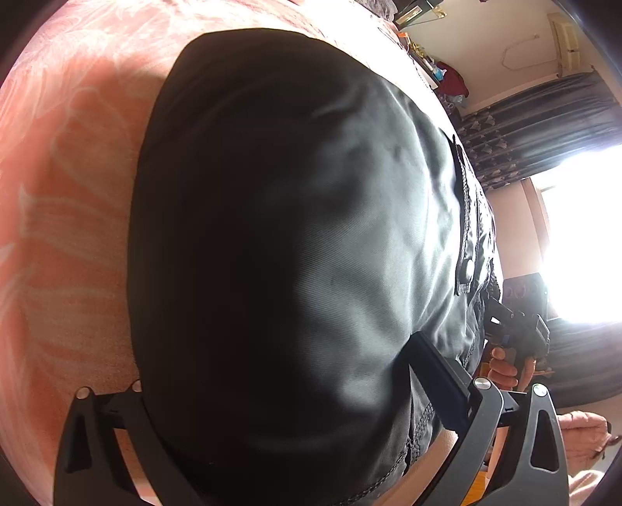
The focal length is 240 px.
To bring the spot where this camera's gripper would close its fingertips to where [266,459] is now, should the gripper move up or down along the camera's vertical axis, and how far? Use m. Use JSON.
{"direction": "down", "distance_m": 0.032}

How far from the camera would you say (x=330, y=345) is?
7.5cm

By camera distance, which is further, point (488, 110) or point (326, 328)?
point (488, 110)

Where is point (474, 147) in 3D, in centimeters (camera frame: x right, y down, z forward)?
(171.4, -122.0, 183.6)

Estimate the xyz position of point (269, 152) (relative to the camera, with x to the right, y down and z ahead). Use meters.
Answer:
(-0.014, -0.038, 0.075)

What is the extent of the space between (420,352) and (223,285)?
95mm

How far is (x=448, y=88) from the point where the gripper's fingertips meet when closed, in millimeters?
2642

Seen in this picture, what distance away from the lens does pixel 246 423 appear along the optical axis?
0.06 metres

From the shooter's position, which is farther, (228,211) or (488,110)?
(488,110)

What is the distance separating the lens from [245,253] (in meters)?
0.07

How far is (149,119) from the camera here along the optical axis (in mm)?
103

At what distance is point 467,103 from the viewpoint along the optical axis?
1.75 metres

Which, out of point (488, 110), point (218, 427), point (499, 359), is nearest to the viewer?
point (218, 427)

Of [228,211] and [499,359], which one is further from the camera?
[499,359]

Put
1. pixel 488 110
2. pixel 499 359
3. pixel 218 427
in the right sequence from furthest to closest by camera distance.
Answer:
1. pixel 488 110
2. pixel 499 359
3. pixel 218 427

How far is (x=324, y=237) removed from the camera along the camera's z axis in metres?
0.07

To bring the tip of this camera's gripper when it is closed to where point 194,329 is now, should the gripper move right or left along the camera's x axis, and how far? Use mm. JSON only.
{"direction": "left", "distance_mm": 36}

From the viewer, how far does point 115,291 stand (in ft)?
0.26

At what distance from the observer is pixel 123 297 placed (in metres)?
0.08

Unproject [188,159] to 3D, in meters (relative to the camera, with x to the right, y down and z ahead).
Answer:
(-0.046, -0.039, 0.075)

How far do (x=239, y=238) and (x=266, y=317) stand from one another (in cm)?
2.5

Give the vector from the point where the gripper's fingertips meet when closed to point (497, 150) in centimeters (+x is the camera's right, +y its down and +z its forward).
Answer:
(186.1, -117.0, 149.1)

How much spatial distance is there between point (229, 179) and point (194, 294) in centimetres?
3.8

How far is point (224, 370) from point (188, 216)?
0.169 feet

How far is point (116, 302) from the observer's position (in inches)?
3.14

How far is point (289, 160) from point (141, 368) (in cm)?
9.7
